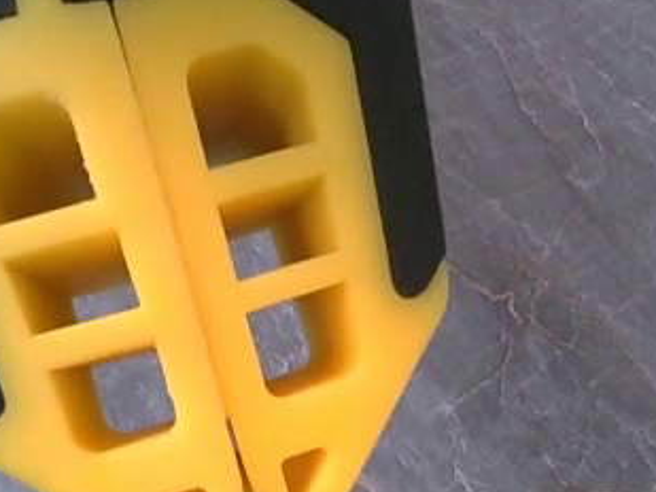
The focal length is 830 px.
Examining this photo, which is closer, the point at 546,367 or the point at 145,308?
the point at 145,308

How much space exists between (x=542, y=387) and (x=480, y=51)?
17.1 cm

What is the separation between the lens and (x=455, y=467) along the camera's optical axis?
28.8 cm

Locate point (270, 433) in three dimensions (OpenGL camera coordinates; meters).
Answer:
(-0.006, -0.020, -0.086)

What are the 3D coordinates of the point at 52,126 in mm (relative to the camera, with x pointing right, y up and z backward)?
(-26, 11, -78)

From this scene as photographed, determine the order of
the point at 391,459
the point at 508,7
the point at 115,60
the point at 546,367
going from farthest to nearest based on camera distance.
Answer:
1. the point at 508,7
2. the point at 546,367
3. the point at 391,459
4. the point at 115,60

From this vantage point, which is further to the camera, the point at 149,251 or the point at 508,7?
the point at 508,7

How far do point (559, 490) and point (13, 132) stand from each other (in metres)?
0.251

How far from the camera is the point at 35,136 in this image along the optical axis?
0.262 ft

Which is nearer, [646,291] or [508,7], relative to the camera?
[646,291]

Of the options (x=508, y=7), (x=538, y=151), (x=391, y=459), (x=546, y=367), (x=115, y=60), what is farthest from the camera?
(x=508, y=7)

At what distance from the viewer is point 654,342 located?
1.036ft

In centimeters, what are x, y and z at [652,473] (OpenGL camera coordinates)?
(11.3, -7.9, -28.7)

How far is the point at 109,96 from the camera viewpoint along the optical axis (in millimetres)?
75

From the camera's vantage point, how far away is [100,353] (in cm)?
7.9

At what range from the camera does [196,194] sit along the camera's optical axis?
0.079 metres

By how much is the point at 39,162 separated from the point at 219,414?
31 mm

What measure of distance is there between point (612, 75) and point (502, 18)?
0.195 ft

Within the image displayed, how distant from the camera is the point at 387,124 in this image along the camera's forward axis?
0.272 ft

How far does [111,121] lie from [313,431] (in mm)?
38

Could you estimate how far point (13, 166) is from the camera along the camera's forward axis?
8.1 cm

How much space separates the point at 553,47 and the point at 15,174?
0.358 meters

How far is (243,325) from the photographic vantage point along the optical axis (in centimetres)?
8.3
